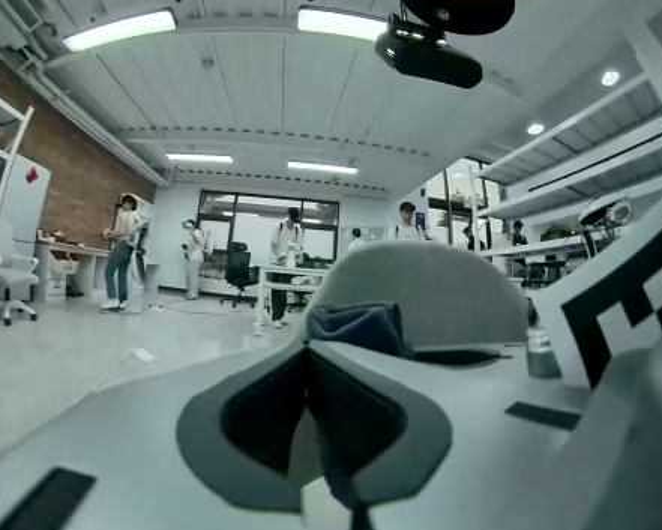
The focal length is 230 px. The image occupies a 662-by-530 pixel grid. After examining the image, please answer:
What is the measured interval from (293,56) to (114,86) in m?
2.454

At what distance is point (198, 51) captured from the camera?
1.461 metres

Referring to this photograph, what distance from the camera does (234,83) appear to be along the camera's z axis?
200.0 centimetres

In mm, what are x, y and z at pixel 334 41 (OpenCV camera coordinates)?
(90, -1897, 1400)

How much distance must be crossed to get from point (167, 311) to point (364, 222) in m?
4.286

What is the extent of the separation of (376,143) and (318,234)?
242.5cm

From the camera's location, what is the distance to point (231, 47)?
148.9cm

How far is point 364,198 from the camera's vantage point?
17.114 feet

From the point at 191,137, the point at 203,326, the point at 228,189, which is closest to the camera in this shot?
the point at 203,326

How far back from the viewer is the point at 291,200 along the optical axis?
16.241 feet

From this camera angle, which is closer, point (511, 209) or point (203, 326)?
point (511, 209)

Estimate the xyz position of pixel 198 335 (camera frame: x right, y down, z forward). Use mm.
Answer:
(-1350, 777, 2113)

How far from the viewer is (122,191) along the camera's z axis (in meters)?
3.174

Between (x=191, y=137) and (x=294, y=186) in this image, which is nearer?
(x=191, y=137)

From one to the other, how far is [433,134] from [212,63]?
3.168 metres

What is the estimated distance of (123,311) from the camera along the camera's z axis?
2222 millimetres

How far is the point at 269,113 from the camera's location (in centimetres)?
262.6

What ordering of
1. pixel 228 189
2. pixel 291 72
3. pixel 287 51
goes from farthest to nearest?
pixel 228 189, pixel 291 72, pixel 287 51

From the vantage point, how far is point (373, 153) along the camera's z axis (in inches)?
138.99

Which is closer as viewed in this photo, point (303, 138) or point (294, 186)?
point (303, 138)

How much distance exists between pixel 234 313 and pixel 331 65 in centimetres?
364.0

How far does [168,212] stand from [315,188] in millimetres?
3454

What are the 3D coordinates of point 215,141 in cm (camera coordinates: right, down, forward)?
(-182.4, -195.0, 297.9)
